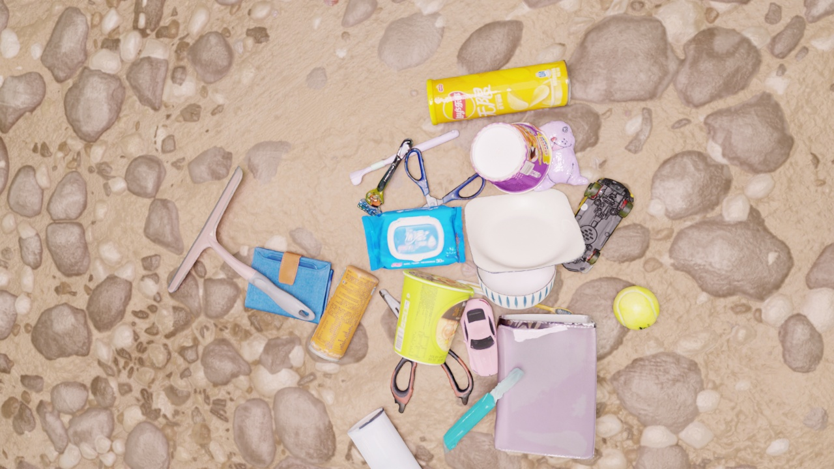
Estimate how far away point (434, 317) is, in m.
0.84
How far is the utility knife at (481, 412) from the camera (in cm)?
88.6
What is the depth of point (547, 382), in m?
0.84
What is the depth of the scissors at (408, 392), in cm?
95.0
